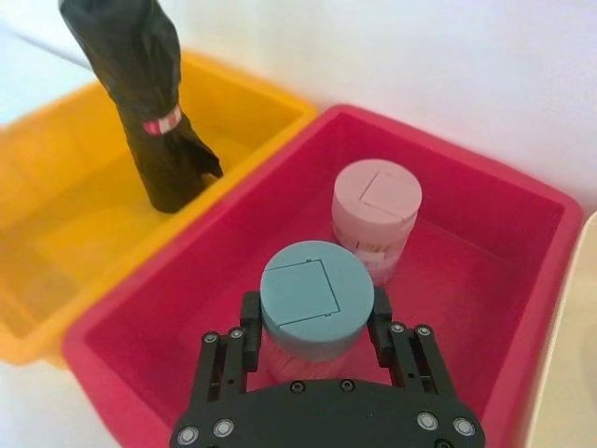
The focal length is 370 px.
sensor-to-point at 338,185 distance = 208 mm.
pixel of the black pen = Not in this picture.
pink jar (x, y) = 375,217
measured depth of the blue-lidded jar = 158 mm.
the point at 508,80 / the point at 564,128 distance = 44 mm.
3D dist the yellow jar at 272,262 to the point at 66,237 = No yellow jar visible.
